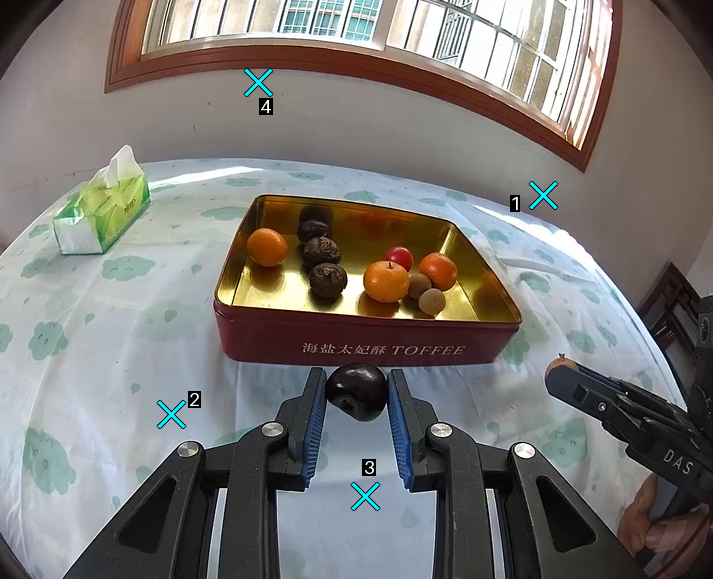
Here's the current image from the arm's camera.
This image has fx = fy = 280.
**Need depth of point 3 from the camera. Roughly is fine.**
5 inches.

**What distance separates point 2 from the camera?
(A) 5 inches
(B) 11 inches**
A

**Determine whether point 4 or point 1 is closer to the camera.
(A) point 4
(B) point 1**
A

